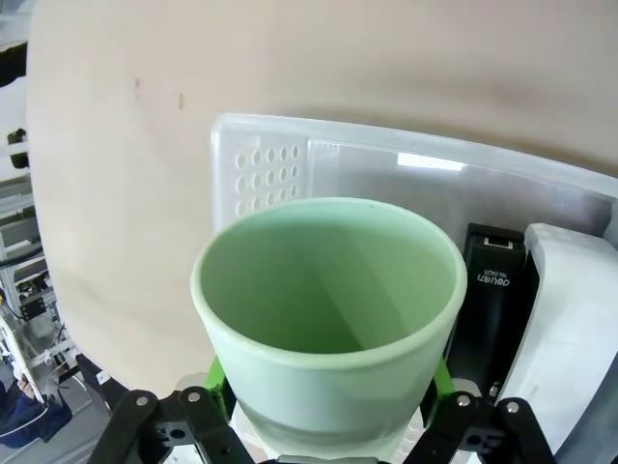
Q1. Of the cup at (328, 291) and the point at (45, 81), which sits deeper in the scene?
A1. The point at (45, 81) is further away.

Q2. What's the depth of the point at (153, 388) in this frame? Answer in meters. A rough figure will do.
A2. The camera is 0.42 m from the point at (153, 388).

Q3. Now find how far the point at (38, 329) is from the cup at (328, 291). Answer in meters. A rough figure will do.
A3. It comes to 2.26 m.

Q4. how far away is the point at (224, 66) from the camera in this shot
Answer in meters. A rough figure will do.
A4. That's 0.22 m.

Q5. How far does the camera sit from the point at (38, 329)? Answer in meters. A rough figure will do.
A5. It's roughly 1.60 m from the lens.

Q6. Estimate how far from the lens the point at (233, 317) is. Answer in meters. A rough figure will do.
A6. The depth is 0.11 m.

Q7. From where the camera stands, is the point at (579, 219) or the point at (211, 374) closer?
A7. It looks like the point at (211, 374) is nearer.

